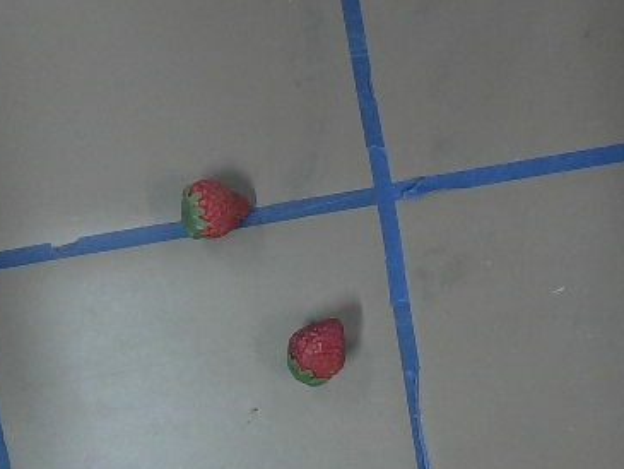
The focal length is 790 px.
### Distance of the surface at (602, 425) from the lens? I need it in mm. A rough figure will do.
about 441 mm

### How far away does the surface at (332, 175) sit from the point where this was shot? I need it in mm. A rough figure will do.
about 447 mm

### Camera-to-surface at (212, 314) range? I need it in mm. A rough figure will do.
about 454 mm

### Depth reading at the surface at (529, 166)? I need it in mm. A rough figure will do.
about 440 mm

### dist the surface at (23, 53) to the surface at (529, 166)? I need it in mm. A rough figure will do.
about 286 mm

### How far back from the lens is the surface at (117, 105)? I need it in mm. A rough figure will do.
about 453 mm

